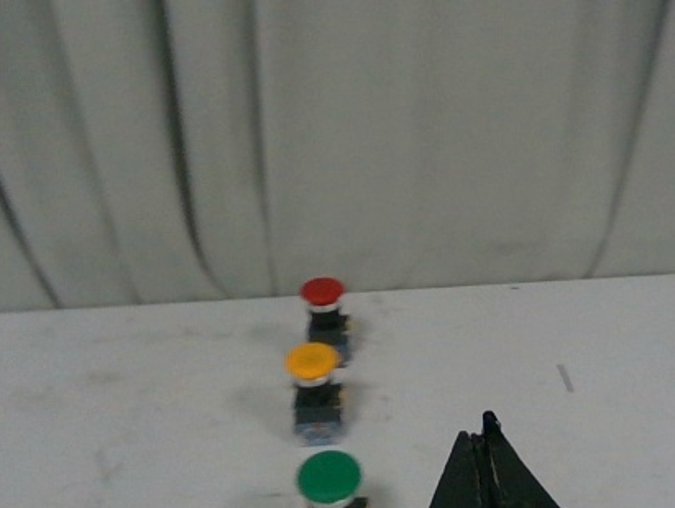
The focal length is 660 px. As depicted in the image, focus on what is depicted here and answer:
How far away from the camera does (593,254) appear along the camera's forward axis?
2.145 feet

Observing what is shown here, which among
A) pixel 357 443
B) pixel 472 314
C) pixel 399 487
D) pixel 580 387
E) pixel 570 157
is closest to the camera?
pixel 399 487

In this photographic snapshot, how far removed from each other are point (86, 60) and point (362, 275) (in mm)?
310

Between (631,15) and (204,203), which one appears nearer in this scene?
(631,15)

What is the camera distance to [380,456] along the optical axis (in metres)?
0.480

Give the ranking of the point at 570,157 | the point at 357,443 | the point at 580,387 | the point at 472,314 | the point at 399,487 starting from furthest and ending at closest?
1. the point at 472,314
2. the point at 570,157
3. the point at 580,387
4. the point at 357,443
5. the point at 399,487

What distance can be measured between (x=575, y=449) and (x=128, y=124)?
446mm

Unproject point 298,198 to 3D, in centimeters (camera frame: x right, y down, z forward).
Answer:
(-3.5, -5.1, 61.6)

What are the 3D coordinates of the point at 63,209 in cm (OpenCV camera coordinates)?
(-25.1, -4.0, 63.0)

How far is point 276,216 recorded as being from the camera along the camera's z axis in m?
0.627

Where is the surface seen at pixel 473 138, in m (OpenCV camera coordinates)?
(0.122, -0.102, 0.583)

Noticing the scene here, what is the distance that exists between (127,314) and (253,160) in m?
0.218

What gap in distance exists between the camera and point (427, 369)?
22.31 inches

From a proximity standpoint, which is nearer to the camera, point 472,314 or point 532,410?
point 532,410

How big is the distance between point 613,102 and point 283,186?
304 millimetres

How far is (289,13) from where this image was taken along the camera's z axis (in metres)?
0.532

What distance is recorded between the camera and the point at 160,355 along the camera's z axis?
2.020ft

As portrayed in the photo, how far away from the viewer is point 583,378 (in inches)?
21.09

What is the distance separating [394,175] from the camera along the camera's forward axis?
1.984 ft

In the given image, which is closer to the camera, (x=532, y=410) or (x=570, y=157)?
(x=532, y=410)

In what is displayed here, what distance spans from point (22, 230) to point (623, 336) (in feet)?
1.877

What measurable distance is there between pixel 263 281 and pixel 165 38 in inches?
9.72

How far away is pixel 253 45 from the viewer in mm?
553
